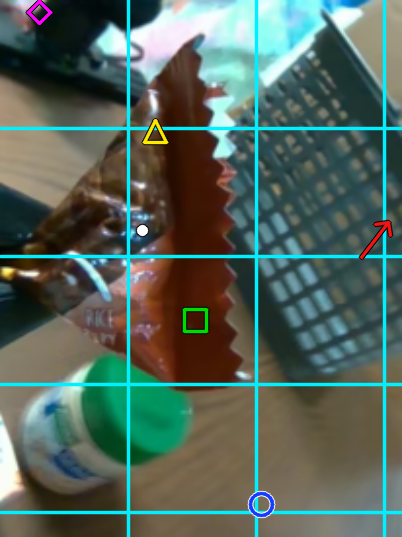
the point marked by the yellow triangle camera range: 9.0 cm.
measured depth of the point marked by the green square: 9.1 cm.
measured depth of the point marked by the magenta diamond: 47.7 cm.
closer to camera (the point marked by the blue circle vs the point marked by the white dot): The point marked by the white dot.
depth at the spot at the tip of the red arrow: 50.1 cm.
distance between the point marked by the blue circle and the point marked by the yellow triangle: 42.6 cm.
